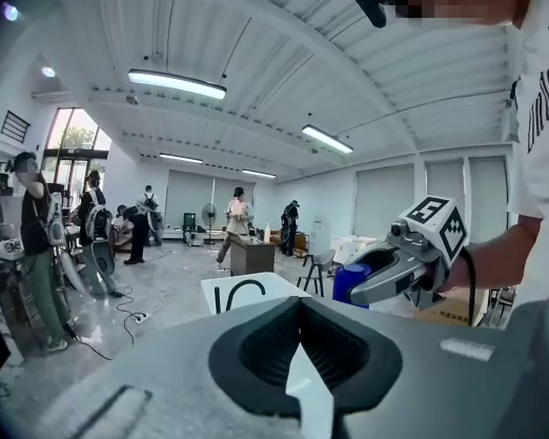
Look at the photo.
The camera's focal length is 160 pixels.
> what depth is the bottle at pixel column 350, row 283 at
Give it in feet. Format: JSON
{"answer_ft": 0.6}
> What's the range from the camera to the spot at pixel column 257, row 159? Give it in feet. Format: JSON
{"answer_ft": 16.5}
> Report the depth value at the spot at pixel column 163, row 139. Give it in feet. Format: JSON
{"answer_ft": 11.9}
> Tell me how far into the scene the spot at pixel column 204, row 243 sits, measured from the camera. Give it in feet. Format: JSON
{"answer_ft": 18.2}
